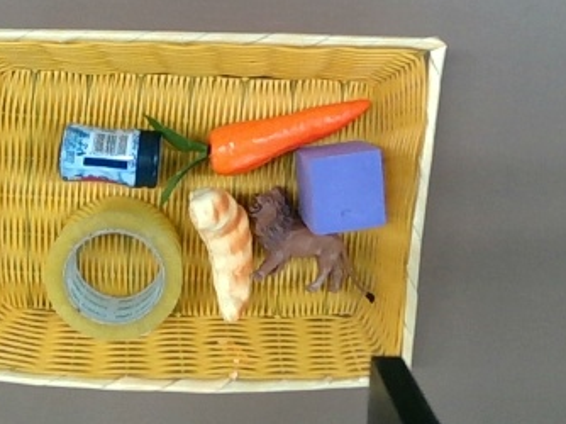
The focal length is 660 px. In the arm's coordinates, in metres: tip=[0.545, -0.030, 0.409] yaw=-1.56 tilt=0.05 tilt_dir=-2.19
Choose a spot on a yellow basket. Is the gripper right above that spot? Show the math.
Yellow basket: pixel (5, 87)
Spot straight below the gripper: (188, 135)
Error right in the image: about -0.149 m
Error up in the image: about 0.042 m
Image right, in the arm's axes = (cos(yaw), sin(yaw)) = (cos(-1.56), sin(-1.56)) = (0.011, -1.000)
Image up, in the arm's axes = (-sin(yaw), cos(yaw)) = (1.000, 0.011)
Move = error right * image right + error up * image up = -0.149 * (0.011, -1.000) + 0.042 * (1.000, 0.011) = (0.040, 0.149) m
New position = tip + move = (0.545, -0.030) + (0.040, 0.149) = (0.585, 0.119) m
Distance to move = sqrt(0.040^2 + 0.149^2) = 0.154 m
Lined up (within 0.02 m)? 0.154 >= 0.02, so no
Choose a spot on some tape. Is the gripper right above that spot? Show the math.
Tape: pixel (104, 316)
Spot straight below the gripper: (188, 135)
Error right in the image: about -0.072 m
Error up in the image: about -0.145 m
Image right, in the arm's axes = (cos(yaw), sin(yaw)) = (cos(-1.56), sin(-1.56)) = (0.011, -1.000)
Image up, in the arm's axes = (-sin(yaw), cos(yaw)) = (1.000, 0.011)
Move = error right * image right + error up * image up = -0.072 * (0.011, -1.000) + (-0.145) * (1.000, 0.011) = (-0.146, 0.070) m
New position = tip + move = (0.545, -0.030) + (-0.146, 0.070) = (0.399, 0.040) m
Distance to move = sqrt((-0.146)^2 + 0.070^2) = 0.162 m
Lined up (within 0.02 m)? 0.162 >= 0.02, so no
